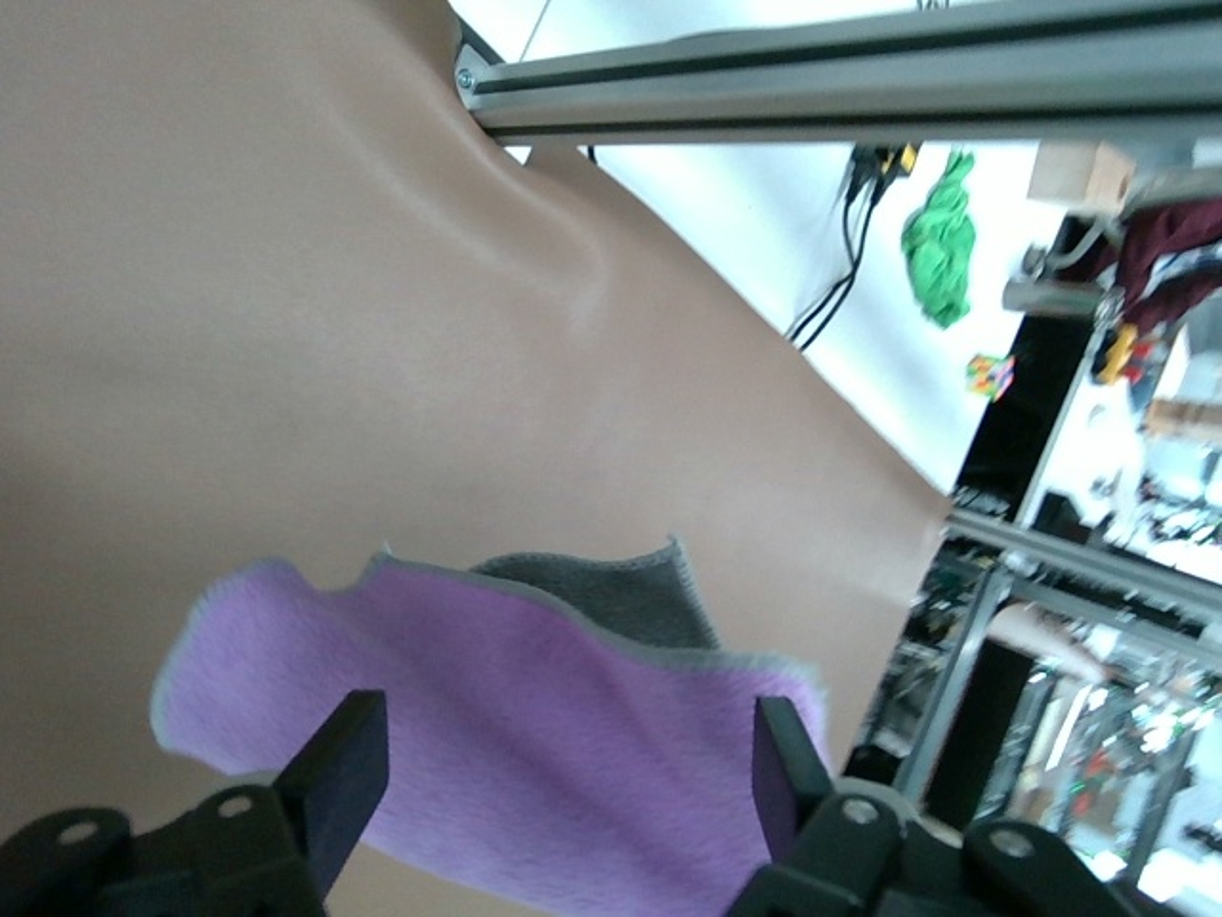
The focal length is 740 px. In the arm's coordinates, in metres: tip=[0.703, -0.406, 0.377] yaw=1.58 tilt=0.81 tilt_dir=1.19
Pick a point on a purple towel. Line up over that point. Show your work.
Purple towel: pixel (569, 755)
Going straight down, the gripper lands at: (427, 639)
Gap right in the picture ≈ 0.010 m
Gap up in the picture ≈ -0.017 m
Picture right, in the arm's axes = (cos(yaw), sin(yaw)) = (cos(1.58), sin(1.58)) = (-0.009, 1.000)
Picture up, in the arm's axes = (-sin(yaw), cos(yaw)) = (-1.000, -0.009)
Move = gap right · picture right + gap up · picture up = 0.010 · (-0.009, 1.000) + (-0.017) · (-1.000, -0.009) = (0.017, 0.010) m
Goal = tip + move = (0.703, -0.406) + (0.017, 0.010) = (0.720, -0.396) m
Length of the move = √(0.017² + 0.010²) = 0.01972 m
Lined up before the move (within 0.02 m)? 0.01972 < 0.02, so yes
